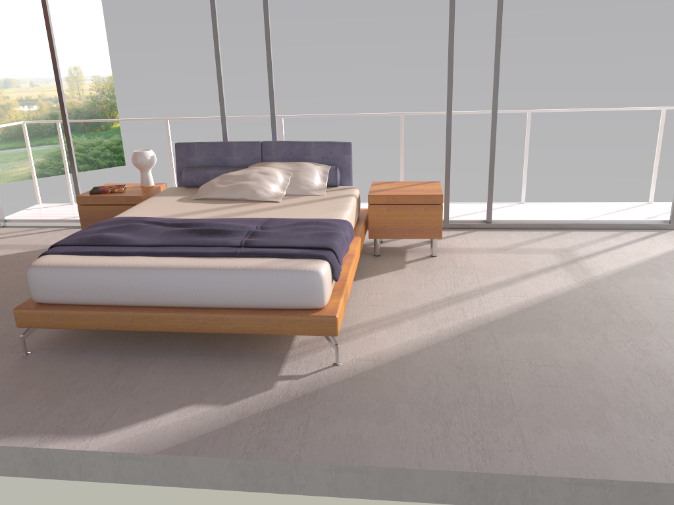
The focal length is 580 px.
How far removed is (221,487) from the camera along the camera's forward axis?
8.67ft

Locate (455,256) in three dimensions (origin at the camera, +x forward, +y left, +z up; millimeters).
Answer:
(5080, -1034, -32)

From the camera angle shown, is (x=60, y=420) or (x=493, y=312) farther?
(x=493, y=312)

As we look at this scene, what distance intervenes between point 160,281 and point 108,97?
895 inches

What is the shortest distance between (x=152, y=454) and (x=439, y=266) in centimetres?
289

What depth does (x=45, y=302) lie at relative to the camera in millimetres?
3522

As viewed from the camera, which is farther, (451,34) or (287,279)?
(451,34)

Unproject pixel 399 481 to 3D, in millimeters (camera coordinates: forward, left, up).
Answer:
(2511, -270, -987)

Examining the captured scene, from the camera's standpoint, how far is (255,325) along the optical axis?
3.32 meters

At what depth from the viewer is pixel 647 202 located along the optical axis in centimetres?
629

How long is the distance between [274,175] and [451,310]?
196cm

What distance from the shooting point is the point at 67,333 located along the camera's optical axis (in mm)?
3864

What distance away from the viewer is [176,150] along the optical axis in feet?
18.1

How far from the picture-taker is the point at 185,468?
104 inches

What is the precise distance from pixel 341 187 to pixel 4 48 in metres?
20.6

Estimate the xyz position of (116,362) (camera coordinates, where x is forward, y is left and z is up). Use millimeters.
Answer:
(3457, 1304, -653)

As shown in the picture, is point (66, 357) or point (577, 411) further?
point (66, 357)

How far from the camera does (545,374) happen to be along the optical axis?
125 inches

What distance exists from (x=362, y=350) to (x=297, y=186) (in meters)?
1.95

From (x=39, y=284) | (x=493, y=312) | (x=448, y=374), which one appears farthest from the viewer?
(x=493, y=312)

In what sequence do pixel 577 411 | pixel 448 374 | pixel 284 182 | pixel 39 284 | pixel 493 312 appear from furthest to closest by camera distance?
pixel 284 182, pixel 493 312, pixel 39 284, pixel 448 374, pixel 577 411

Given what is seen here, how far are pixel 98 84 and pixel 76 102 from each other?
3.79 feet

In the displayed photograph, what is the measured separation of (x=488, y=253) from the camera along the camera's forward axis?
5119mm
